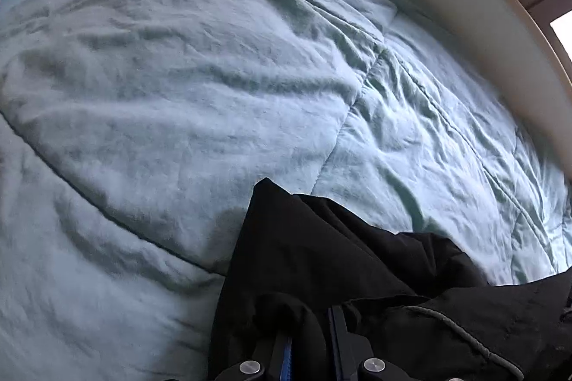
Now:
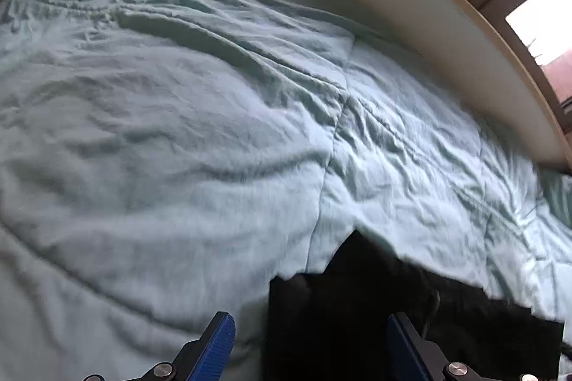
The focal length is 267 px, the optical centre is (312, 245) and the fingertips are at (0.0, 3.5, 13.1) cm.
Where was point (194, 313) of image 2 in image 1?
[153, 209]
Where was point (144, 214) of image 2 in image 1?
[136, 102]
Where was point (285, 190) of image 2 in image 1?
[299, 110]
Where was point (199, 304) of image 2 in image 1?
[162, 199]
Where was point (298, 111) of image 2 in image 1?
[328, 46]
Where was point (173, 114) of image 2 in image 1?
[194, 20]
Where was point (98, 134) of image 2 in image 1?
[113, 30]
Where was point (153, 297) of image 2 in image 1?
[112, 183]
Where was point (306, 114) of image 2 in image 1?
[336, 52]
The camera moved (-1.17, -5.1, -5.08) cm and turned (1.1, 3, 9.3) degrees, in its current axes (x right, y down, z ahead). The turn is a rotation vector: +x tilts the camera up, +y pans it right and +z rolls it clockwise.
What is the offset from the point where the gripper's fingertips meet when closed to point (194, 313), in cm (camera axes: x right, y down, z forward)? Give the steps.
In image 1: (153, 209)
Lens distortion: too large to triangulate
Depth by eye ≈ 17.7 cm
Right of the camera ≈ -8.6 cm
Down from the camera ≈ 5.0 cm
From the fingertips = (right, down, depth) - fingertips = (-8.6, 5.0, 17.7) - (0.0, 3.5, 13.1) = (-8.6, 1.5, 4.6) cm
Would closing now pinch that exact spot? no
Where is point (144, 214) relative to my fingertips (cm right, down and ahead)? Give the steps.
In image 1: (136, 102)
Lens distortion: too large to triangulate
Depth by eye ≈ 17.5 cm
Right of the camera ≈ -12.9 cm
Down from the camera ≈ -2.4 cm
From the fingertips = (right, down, depth) - fingertips = (-12.9, -2.4, 17.5) - (0.0, 3.5, 13.1) = (-12.9, -5.9, 4.4) cm
Would closing now pinch that exact spot? no
